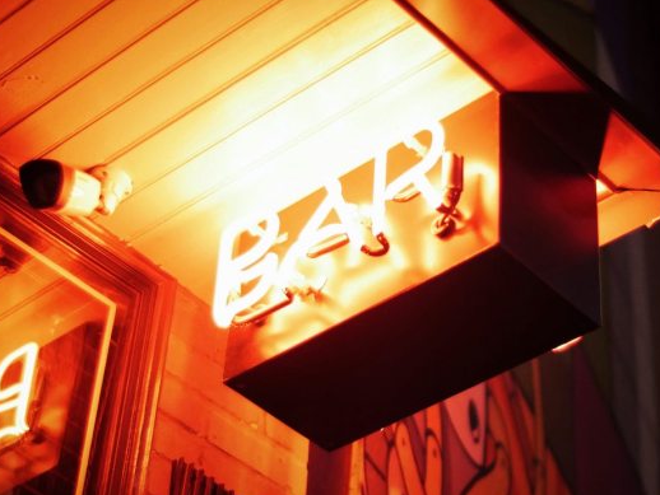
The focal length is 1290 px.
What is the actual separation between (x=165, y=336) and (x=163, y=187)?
20.8 inches

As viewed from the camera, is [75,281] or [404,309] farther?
[75,281]

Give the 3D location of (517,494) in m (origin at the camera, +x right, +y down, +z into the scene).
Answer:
(1.01, 1.33, 6.97)

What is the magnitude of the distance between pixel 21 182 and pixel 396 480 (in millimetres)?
2367

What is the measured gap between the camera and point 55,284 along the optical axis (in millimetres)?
4485

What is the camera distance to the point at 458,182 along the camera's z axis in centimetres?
353

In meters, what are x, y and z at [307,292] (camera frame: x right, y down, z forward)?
(-0.07, 0.13, 3.78)

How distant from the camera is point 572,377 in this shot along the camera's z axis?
8.21m

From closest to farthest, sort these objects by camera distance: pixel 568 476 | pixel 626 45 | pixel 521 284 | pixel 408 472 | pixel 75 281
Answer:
1. pixel 521 284
2. pixel 75 281
3. pixel 408 472
4. pixel 568 476
5. pixel 626 45

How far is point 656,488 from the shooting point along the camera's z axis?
30.7 feet

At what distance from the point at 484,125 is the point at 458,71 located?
201 millimetres

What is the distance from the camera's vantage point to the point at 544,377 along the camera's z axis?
774 cm

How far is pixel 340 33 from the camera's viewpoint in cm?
370

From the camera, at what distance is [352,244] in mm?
3734

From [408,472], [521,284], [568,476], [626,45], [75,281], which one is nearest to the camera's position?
[521,284]

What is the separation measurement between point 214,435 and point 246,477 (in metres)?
0.20

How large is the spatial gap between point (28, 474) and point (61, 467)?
146 millimetres

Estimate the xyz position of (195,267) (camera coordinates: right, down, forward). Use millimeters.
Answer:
(-469, 71, 4515)

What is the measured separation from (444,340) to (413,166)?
0.53 metres

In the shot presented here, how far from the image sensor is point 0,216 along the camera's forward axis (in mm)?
4183

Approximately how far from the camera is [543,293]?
3.49 metres

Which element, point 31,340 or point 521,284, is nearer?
point 521,284

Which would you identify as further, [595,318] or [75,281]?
[75,281]
